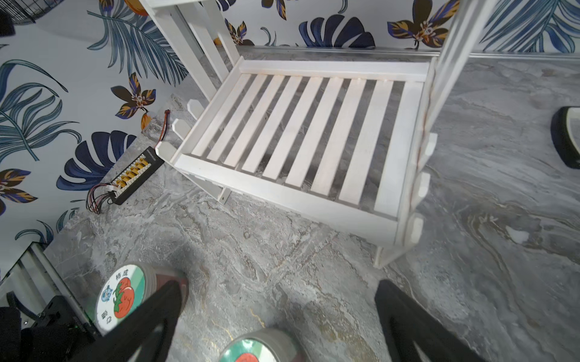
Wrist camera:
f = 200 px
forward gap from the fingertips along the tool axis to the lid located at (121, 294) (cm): 12
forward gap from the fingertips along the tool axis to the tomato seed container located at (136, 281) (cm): 13
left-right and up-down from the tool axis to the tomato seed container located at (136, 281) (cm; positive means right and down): -20, 16
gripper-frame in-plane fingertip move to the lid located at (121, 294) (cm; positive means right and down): -22, 17
